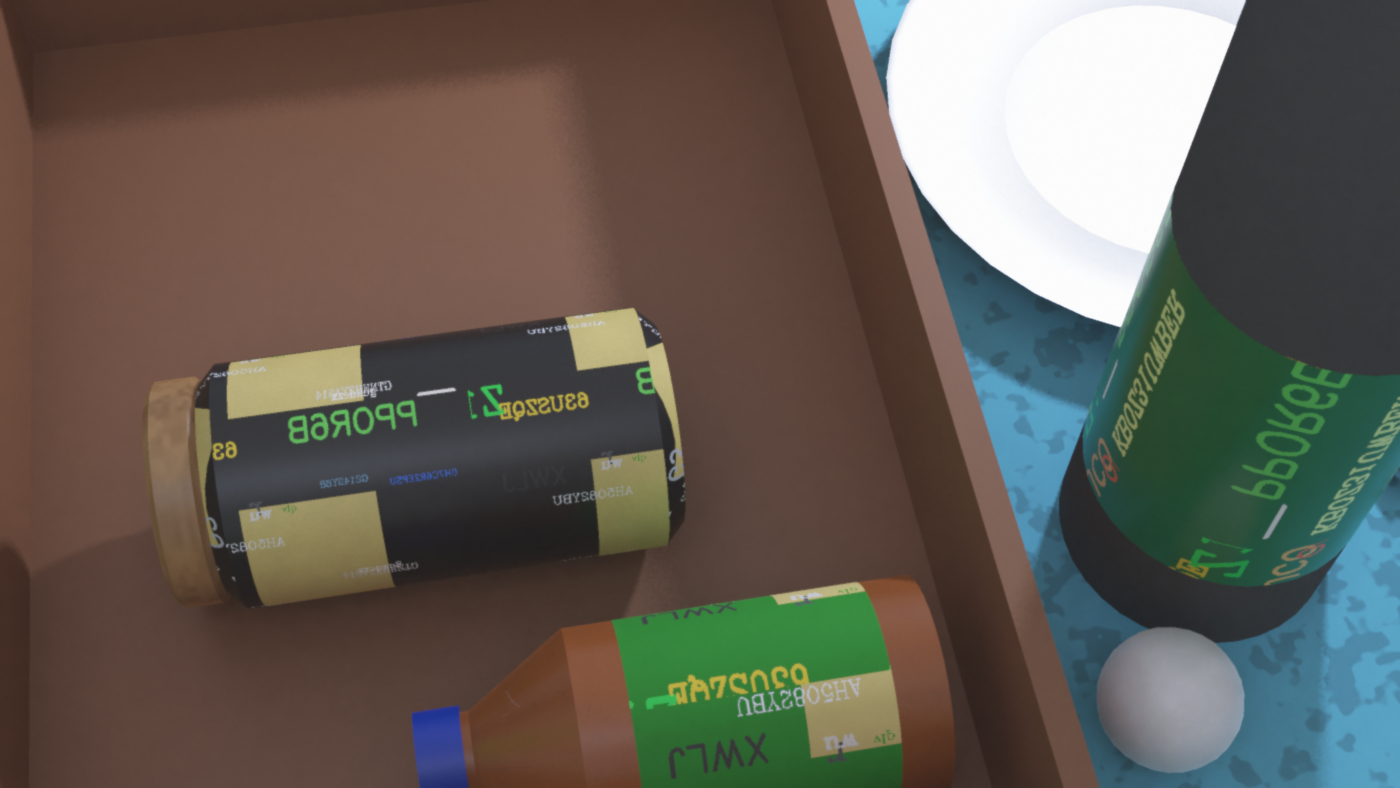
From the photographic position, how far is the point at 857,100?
24.08 inches

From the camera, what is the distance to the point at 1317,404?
0.475 m

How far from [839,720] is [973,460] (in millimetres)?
86

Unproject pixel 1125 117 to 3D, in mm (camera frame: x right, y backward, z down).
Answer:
(160, -704, -104)

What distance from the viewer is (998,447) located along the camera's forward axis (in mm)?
630

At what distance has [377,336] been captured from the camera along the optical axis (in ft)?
2.111

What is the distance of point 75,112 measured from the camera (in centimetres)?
69.3

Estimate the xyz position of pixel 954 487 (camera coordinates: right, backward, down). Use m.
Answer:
(0.075, -0.556, 0.028)

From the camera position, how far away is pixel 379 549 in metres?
0.544

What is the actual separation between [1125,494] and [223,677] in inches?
10.96

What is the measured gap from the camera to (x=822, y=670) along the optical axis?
1.680ft

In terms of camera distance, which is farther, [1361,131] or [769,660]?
[769,660]

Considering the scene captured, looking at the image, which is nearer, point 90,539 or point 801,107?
point 90,539

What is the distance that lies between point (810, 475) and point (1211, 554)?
13.5 cm

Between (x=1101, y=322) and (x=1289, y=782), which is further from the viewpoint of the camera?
(x=1101, y=322)

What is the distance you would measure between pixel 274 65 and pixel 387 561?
24.6 cm

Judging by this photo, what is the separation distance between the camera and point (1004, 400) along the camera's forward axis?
64.0 cm
